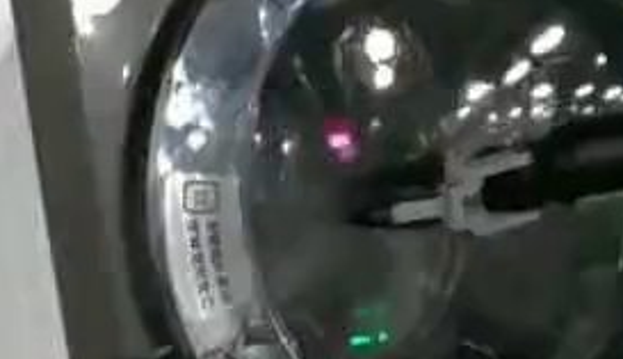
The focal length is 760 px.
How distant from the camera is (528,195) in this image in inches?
17.29

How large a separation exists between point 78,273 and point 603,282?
0.43 m

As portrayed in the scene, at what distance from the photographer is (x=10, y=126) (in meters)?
1.33

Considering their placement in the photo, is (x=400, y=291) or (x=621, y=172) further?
(x=400, y=291)

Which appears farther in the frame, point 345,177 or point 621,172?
point 345,177

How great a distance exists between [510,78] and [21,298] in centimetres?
99.6

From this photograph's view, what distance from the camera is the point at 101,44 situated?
556 mm

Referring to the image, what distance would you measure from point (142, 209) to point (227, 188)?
68mm

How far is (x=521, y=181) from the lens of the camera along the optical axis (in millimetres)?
439

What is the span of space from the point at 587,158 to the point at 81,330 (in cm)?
37.1

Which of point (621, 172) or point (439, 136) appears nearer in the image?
point (621, 172)

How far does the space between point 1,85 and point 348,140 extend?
0.95 metres

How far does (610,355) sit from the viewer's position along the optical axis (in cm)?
62.5

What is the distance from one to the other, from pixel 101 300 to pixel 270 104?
0.19m

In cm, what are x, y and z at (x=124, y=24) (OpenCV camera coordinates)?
(-14.0, -11.6, 56.0)

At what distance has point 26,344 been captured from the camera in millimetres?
1300

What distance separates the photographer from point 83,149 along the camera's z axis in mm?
551

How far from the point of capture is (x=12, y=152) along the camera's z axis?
133.1 centimetres

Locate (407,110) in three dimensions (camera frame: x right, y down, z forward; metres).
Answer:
(0.076, -0.055, 0.609)

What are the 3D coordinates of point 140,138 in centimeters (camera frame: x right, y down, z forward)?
(-12.5, -3.0, 54.8)

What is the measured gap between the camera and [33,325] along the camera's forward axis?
1.31 m
